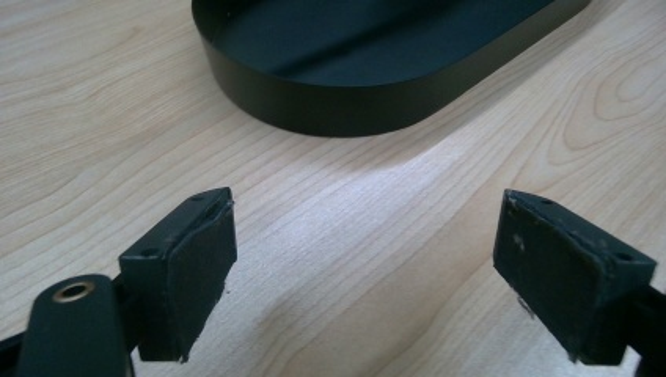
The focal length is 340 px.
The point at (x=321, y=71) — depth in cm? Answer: 18.4
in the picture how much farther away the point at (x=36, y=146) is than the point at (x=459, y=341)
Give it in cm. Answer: 4.6
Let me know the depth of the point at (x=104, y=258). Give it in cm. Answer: 12.7
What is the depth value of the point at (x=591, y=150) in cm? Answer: 15.6
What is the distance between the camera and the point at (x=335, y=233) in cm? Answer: 13.3
